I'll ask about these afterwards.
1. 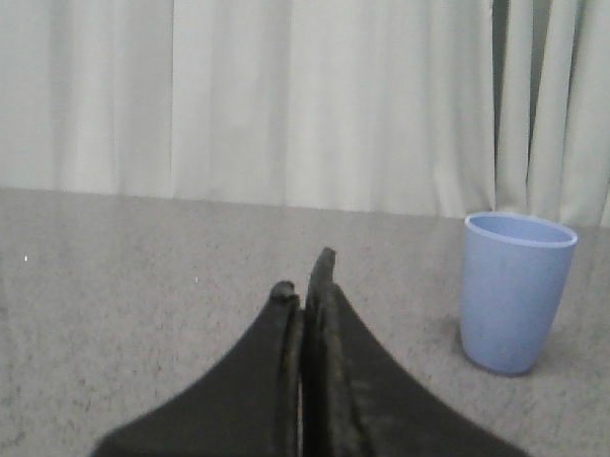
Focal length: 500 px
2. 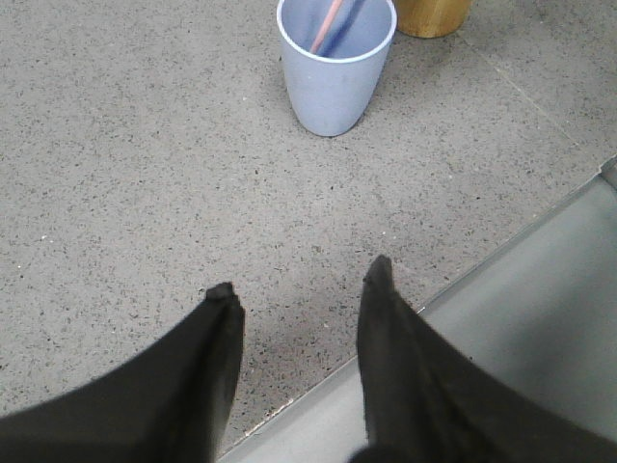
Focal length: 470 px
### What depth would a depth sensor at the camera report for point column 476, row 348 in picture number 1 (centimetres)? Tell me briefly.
Looks like 38.6 cm.

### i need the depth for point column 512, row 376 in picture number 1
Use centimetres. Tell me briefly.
37.9 cm from the camera.

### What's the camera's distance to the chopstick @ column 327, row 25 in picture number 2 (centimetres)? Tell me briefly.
Roughly 35.3 cm.

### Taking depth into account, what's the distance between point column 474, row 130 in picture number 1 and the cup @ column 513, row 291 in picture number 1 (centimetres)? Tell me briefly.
Around 46.7 cm, point to point.

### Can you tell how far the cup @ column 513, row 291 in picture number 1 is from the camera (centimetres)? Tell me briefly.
Approximately 35.3 cm.

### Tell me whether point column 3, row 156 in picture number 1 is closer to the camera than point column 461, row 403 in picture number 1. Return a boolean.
False

